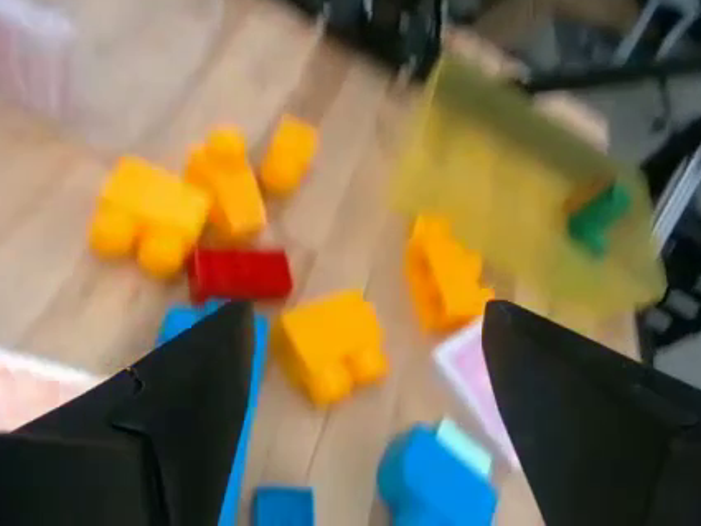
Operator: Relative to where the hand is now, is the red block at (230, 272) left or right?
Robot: left
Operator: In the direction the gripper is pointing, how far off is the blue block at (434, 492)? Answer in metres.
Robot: 0.135 metres
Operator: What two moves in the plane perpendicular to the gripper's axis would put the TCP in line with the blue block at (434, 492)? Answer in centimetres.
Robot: right: 5.0 centimetres / down: 18.3 centimetres
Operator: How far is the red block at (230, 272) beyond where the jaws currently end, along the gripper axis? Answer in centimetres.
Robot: 21.5 centimetres
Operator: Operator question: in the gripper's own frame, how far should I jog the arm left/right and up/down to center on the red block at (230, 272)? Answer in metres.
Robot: left: 0.072 metres / down: 0.084 metres
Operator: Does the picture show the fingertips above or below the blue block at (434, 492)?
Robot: above
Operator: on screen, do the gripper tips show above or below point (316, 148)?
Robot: below
